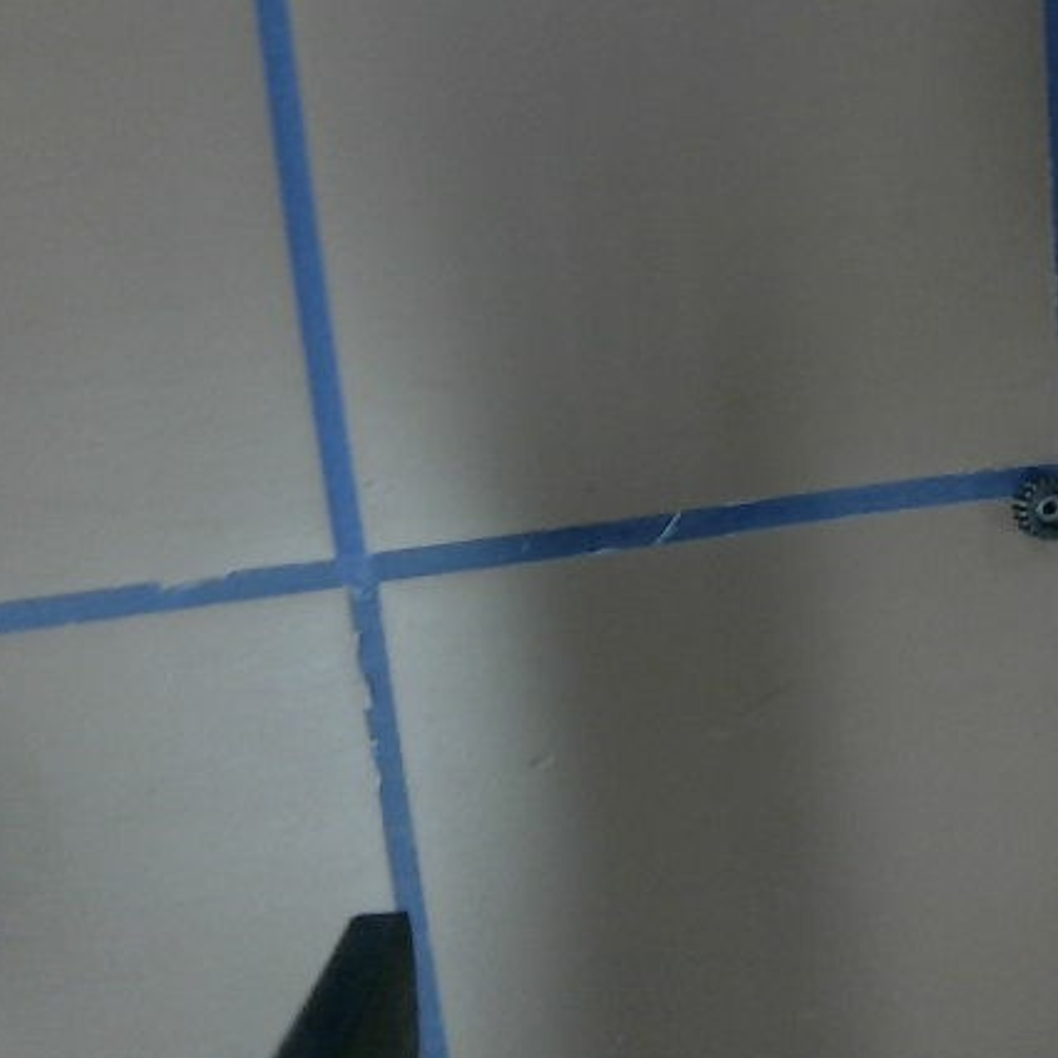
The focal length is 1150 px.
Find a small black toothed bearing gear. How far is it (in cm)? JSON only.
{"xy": [1049, 502], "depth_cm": 38.4}
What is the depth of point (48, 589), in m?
0.373
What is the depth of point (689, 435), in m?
0.378
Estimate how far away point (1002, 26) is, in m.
0.363
